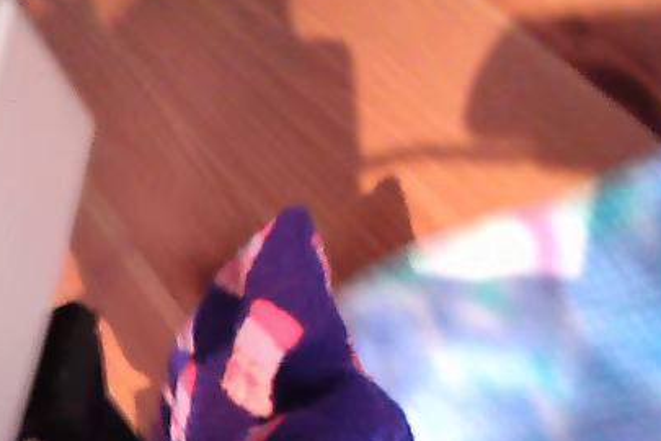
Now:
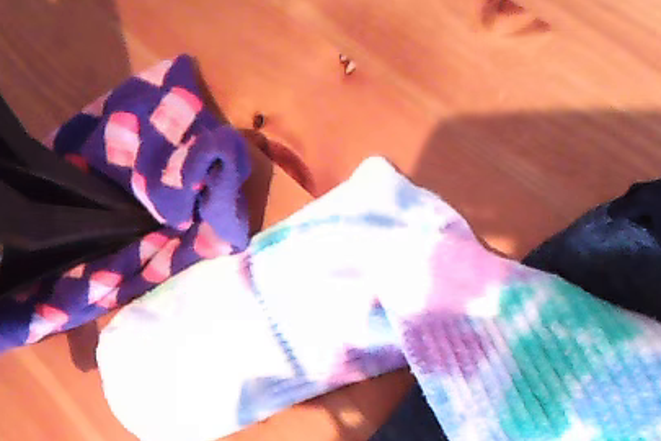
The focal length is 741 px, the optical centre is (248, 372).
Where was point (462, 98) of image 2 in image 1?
out of view
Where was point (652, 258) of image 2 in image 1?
out of view
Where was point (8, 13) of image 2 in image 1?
out of view
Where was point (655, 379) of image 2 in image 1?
out of view
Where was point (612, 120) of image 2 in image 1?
out of view
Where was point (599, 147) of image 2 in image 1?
out of view
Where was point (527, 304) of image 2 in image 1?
out of view
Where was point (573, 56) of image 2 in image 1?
out of view
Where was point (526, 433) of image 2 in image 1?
out of view
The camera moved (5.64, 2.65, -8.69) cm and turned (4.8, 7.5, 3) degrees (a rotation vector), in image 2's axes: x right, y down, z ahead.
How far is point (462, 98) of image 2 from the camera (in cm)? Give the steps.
Same point in image 1: out of view, so can't triangulate
Depth: about 26.6 cm
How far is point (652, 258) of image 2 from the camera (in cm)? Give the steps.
Same point in image 1: out of view, so can't triangulate
Depth: about 21.4 cm
